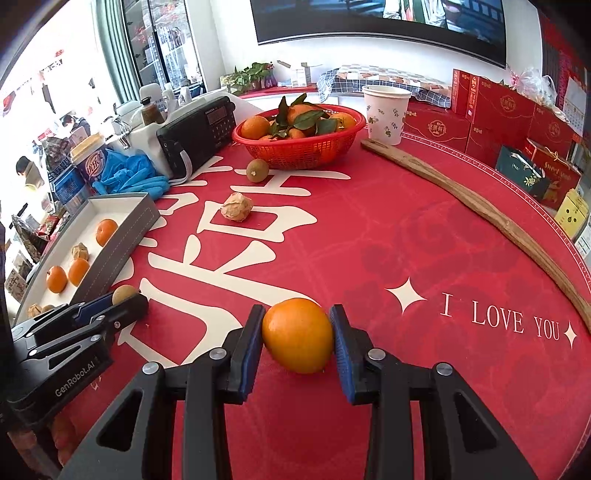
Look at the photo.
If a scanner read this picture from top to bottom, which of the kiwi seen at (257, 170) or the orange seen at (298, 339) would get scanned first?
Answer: The kiwi
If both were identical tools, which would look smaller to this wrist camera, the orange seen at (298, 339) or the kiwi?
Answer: The kiwi
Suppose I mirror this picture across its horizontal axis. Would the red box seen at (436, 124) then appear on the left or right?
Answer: Right
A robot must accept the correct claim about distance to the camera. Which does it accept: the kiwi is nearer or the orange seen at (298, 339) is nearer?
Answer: The orange is nearer
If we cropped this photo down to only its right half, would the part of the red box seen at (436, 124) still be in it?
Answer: Yes
